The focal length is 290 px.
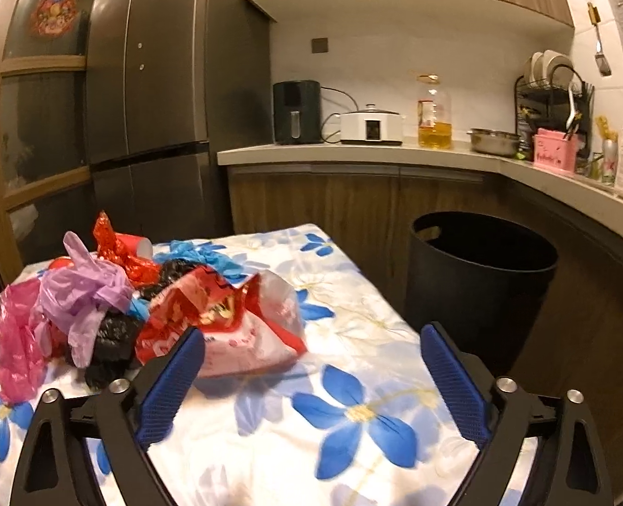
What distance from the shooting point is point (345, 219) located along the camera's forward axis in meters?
0.95

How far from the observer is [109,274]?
20.3 cm

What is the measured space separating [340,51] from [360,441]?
60.58 inches

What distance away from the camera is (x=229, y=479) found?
13.9 cm

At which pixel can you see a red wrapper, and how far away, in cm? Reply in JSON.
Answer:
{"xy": [224, 323], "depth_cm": 21.0}

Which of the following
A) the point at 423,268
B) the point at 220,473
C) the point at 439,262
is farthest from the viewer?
the point at 423,268

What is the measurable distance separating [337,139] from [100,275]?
1239mm

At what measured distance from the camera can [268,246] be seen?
0.54 metres

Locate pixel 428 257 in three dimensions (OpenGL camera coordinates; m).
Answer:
(0.133, -0.006, -0.303)

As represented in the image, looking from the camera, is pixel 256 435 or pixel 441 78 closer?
pixel 256 435

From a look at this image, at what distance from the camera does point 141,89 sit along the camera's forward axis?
0.77m

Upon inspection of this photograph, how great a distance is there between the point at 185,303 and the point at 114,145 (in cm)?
111.8

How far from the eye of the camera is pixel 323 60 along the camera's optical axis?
120.4 cm

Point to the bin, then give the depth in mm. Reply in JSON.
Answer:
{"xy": [483, 281], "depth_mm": 249}

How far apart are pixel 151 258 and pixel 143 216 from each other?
0.73m

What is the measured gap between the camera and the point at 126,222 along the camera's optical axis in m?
1.04

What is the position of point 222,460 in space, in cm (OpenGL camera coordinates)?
(-6.3, -14.7, -15.1)

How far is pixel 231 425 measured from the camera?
18.0cm
